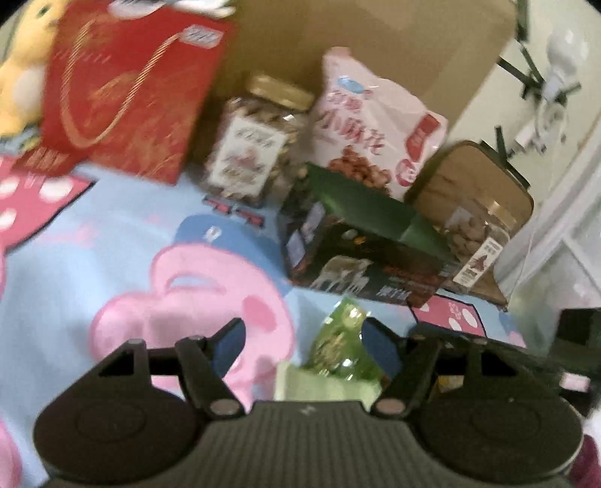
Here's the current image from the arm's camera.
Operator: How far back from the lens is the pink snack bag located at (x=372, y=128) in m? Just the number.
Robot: 0.340
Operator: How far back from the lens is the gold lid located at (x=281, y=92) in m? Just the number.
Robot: 0.258
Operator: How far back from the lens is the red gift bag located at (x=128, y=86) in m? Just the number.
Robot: 0.197
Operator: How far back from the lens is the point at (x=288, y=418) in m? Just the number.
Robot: 0.057
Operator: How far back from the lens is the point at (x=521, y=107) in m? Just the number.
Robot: 0.372
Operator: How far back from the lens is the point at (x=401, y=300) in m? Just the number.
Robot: 0.326
